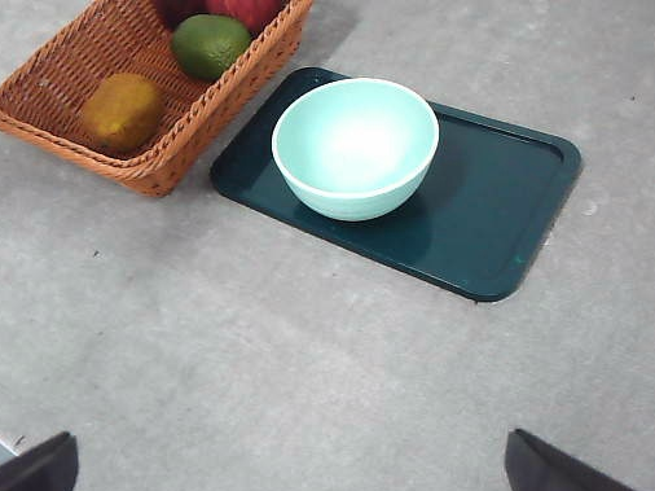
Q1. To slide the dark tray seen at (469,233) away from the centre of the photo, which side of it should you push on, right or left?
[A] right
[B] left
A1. [B] left

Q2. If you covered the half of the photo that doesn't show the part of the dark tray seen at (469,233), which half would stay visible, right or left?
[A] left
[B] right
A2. [B] right

